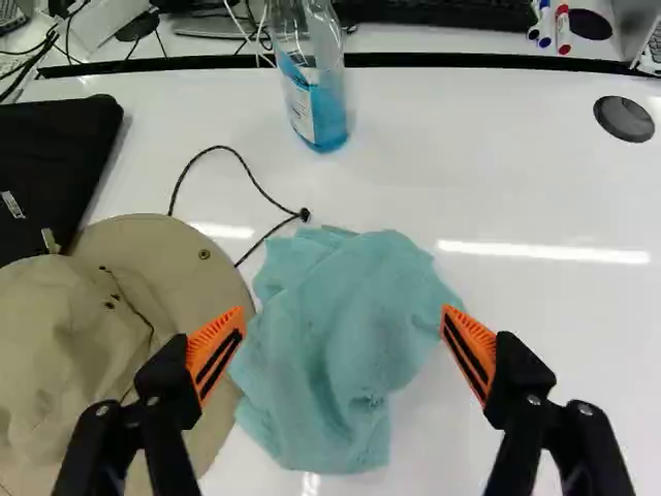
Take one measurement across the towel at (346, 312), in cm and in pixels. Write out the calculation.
True size ≈ 23.3 cm
Edges: (274, 458), (387, 231)
Apparent size = sqrt((387 - 274)^2 + (458 - 231)^2) = 254 px
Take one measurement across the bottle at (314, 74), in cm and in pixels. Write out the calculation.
True size ≈ 6.6 cm
Edges: (281, 77), (344, 73)
Apparent size = sqrt((344 - 281)^2 + (77 - 73)^2) = 63 px
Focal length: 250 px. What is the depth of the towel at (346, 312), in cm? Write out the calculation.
Distance = focal length * true size / apparent size = 250 * 23.3 / 254 = 22.9 cm
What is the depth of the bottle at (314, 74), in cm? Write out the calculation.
Distance = focal length * true size / apparent size = 250 * 6.6 / 63 = 26.2 cm
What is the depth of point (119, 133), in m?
0.36
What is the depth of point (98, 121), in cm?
30.9
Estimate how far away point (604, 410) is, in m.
0.23
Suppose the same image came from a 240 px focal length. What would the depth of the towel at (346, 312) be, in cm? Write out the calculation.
Distance = focal length * true size / apparent size = 240 * 23.3 / 254 = 22.0 cm
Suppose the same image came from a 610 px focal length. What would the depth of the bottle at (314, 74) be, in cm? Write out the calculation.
Distance = focal length * true size / apparent size = 610 * 6.6 / 63 = 63.9 cm
